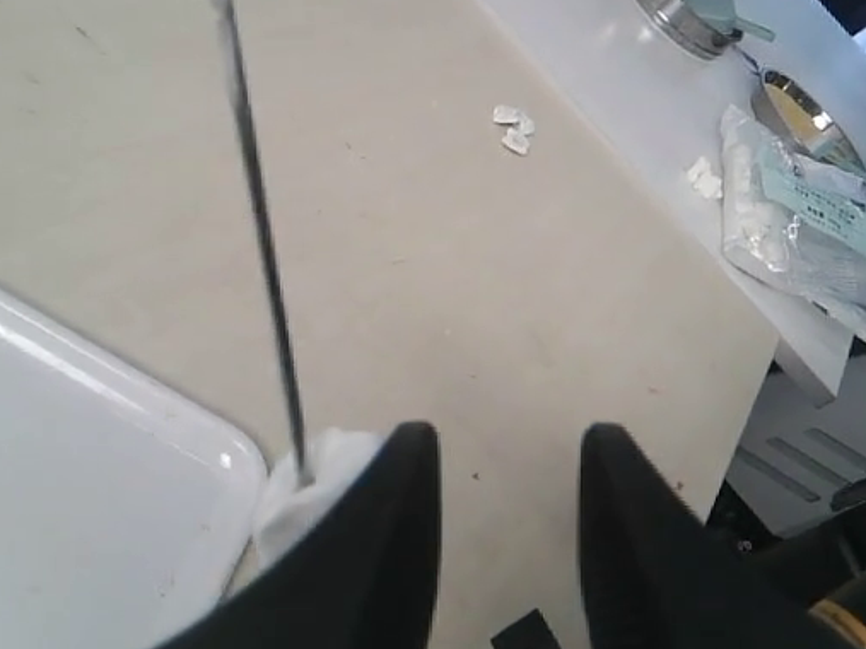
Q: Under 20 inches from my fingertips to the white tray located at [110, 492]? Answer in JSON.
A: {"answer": true}
